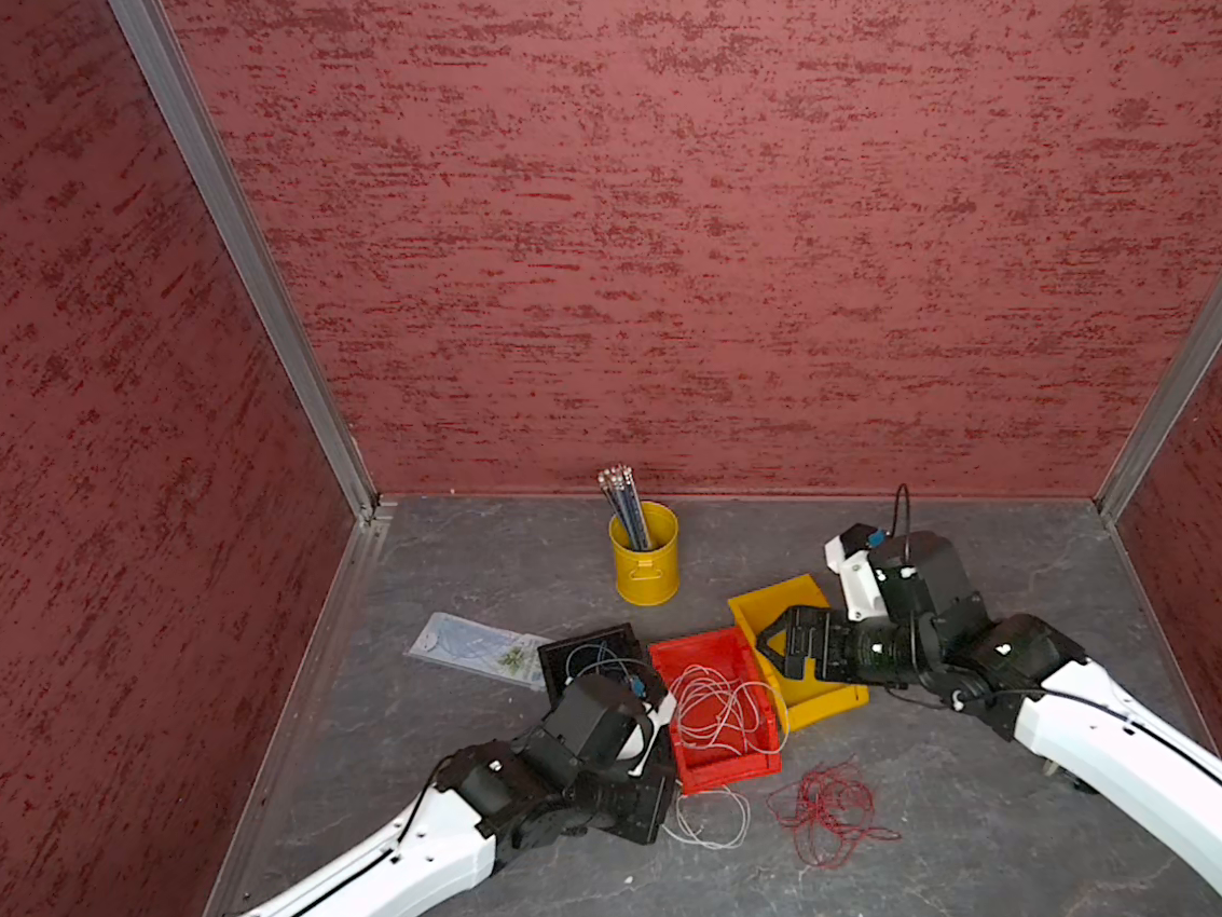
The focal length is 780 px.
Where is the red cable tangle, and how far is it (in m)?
(825, 812), 0.920 m
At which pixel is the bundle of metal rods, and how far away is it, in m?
(618, 481), 1.008 m
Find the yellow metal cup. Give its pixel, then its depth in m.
(642, 579), 1.061 m
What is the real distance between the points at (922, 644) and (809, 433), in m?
0.63
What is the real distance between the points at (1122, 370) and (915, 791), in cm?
65.6
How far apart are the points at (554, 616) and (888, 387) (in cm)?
56.8
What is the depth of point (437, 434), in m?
1.18
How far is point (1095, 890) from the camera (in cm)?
86.2
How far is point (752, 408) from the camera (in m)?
1.13
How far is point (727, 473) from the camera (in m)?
1.24
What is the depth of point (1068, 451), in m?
1.20
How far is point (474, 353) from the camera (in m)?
1.06
